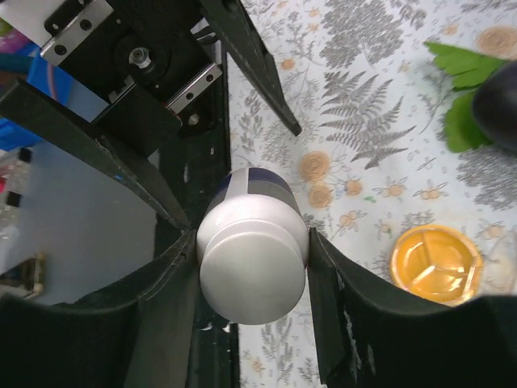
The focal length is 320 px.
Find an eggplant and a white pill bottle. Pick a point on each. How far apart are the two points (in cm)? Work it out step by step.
Eggplant: pixel (494, 101), depth: about 26.3 cm
White pill bottle: pixel (252, 234), depth: about 11.1 cm
Offset in the image plane: about 22.1 cm
Depth offset = 26.3 - 11.1 = 15.2 cm
Straight-line distance = sqrt(offset in the image plane^2 + depth offset^2) = sqrt(22.1^2 + 15.2^2) = 26.8 cm
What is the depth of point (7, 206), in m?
0.65
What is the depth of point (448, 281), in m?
0.28
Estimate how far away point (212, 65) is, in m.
0.23
